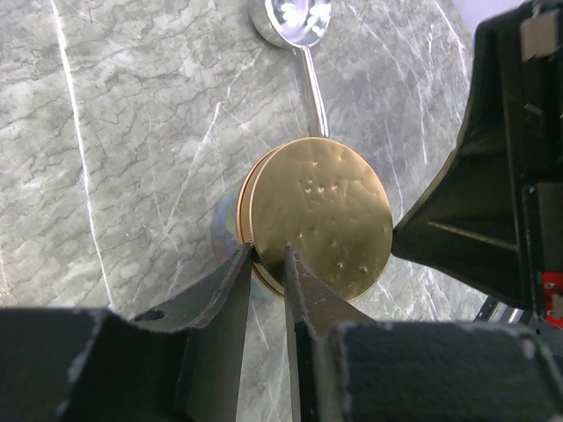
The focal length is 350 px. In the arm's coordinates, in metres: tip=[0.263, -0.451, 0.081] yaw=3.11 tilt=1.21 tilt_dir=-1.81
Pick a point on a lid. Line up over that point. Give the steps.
Lid: at (321, 211)
Spot straight below the gripper: (266, 254)
Gap right in the image ~ 0.026 m
Gap up in the image ~ 0.023 m
Image right, in the arm's axes = (cos(yaw), sin(yaw)) = (cos(3.11), sin(3.11)) = (-1.000, 0.032)
Image up, in the arm's axes = (-sin(yaw), cos(yaw)) = (-0.032, -1.000)
Move = gap right * image right + gap up * image up = 0.026 * (-1.000, 0.032) + 0.023 * (-0.032, -1.000) = (-0.027, -0.022) m
Target = tip + move = (0.263, -0.451) + (-0.027, -0.022) = (0.236, -0.473) m
Length of the move = sqrt((-0.027)**2 + (-0.022)**2) = 0.035 m
Lined up already (within 0.02 m)? 0.035 >= 0.02, so no
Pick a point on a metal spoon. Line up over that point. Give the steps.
Metal spoon: at (295, 22)
Spot straight below the gripper: (266, 254)
Gap right in the image ~ 0.037 m
Gap up in the image ~ 0.178 m
Image right, in the arm's axes = (cos(yaw), sin(yaw)) = (cos(3.11), sin(3.11)) = (-1.000, 0.032)
Image up, in the arm's axes = (-sin(yaw), cos(yaw)) = (-0.032, -1.000)
Move = gap right * image right + gap up * image up = 0.037 * (-1.000, 0.032) + 0.178 * (-0.032, -1.000) = (-0.043, -0.177) m
Target = tip + move = (0.263, -0.451) + (-0.043, -0.177) = (0.220, -0.628) m
Length of the move = sqrt((-0.043)**2 + (-0.177)**2) = 0.182 m
Lined up already (within 0.02 m)? 0.182 >= 0.02, so no
